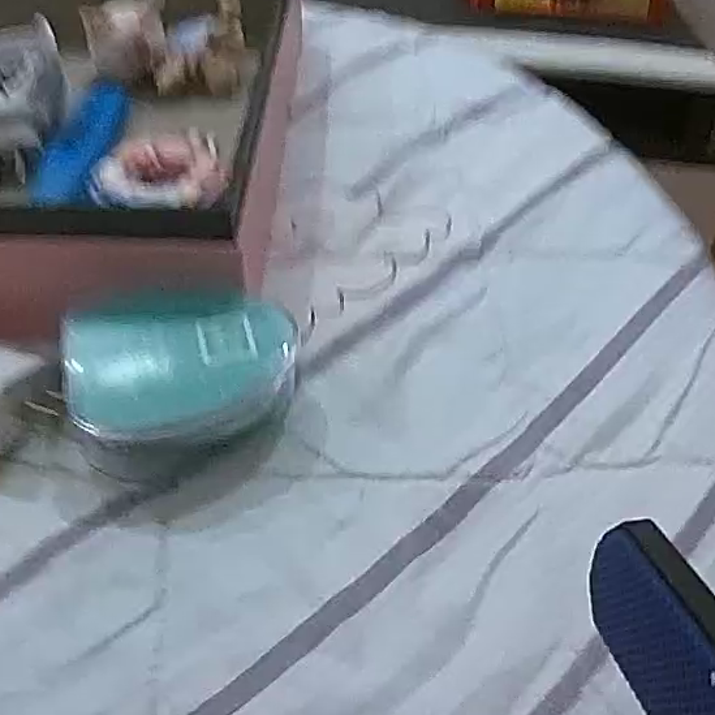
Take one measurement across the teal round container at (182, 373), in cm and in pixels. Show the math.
True span ~ 6.7 cm
Edges: (62, 388), (296, 376)
Apparent span = sqrt((296 - 62)**2 + (388 - 376)**2) = 234 px
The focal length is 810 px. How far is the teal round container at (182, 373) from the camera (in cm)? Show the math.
Distance from the camera = focal length * true span / apparent span = 810 * 6.7 / 234 = 23.2 cm
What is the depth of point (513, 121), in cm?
35.6
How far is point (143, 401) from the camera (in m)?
0.220
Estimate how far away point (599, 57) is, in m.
1.038
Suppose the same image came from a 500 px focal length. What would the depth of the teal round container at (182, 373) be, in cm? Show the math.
Distance from the camera = focal length * true span / apparent span = 500 * 6.7 / 234 = 14.3 cm
